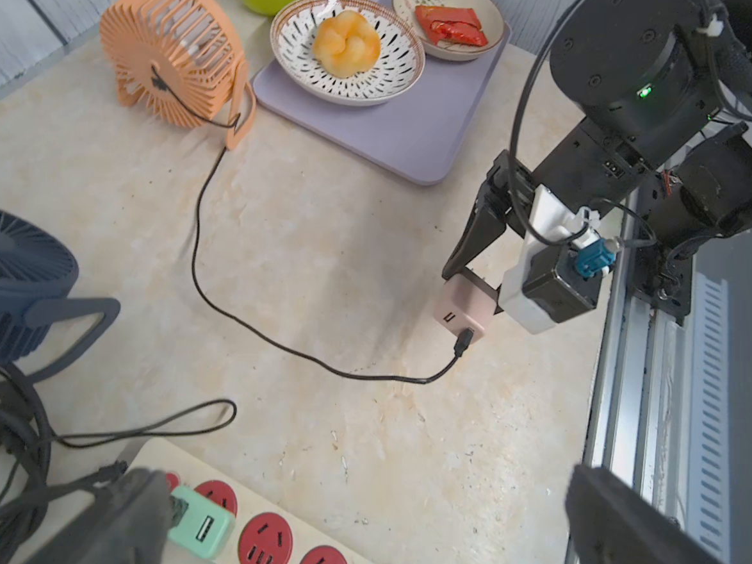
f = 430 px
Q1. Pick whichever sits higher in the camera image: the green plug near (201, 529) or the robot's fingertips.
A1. The robot's fingertips are higher in the camera image.

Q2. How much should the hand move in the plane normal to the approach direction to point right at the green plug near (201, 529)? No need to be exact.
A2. Move the gripper 9 cm to the left and 17 cm down.

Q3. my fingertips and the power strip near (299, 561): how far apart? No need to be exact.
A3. About 26 cm from the power strip near (299, 561).

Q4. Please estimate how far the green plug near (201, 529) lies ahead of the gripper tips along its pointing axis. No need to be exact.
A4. 9 cm.

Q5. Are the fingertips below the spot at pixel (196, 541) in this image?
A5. No.

